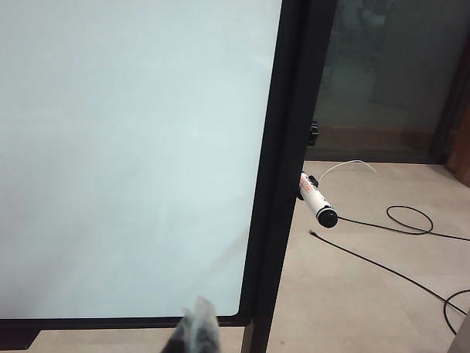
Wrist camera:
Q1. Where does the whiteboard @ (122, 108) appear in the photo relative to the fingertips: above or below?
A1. The whiteboard @ (122, 108) appears above the fingertips in the photo.

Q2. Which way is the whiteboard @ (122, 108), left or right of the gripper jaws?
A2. The whiteboard @ (122, 108) lies to the gripper's left.

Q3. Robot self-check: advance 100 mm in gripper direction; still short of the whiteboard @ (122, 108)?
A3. yes

